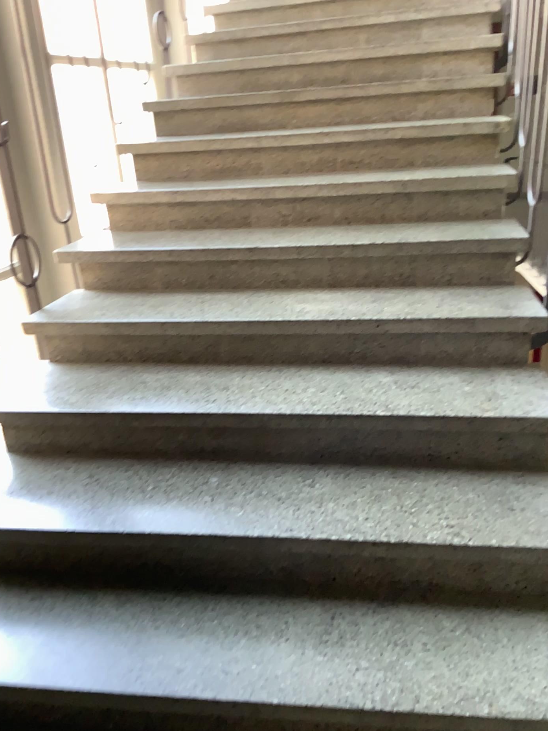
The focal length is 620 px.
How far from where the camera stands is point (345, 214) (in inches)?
82.0

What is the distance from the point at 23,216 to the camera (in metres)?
2.55

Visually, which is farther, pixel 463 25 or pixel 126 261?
pixel 463 25

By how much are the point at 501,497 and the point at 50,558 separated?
3.46 feet

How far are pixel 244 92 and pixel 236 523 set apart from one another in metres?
2.03

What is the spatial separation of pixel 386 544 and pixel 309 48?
8.04 ft

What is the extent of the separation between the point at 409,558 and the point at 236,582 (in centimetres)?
39

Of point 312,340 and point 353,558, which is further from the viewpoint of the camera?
point 312,340

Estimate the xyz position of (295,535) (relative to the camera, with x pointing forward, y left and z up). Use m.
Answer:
(1.40, -0.05, -0.38)

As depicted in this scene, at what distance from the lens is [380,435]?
62.7 inches

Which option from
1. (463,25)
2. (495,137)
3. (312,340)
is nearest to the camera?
(312,340)

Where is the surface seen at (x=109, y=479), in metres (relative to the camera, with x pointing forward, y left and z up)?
(1.51, 0.40, -0.28)

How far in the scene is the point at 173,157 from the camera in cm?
245

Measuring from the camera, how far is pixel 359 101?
2548 mm

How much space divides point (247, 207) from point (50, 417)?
0.97m

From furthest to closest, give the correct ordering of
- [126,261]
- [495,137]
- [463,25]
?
[463,25]
[495,137]
[126,261]

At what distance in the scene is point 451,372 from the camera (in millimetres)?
1628

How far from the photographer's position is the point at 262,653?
120 cm

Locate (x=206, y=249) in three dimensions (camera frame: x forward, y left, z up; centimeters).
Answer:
(210, 23, 39)

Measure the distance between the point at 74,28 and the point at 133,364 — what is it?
2.07 meters

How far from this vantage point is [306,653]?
47.0 inches

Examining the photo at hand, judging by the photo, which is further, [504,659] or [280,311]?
[280,311]

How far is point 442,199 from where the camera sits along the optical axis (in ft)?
6.90
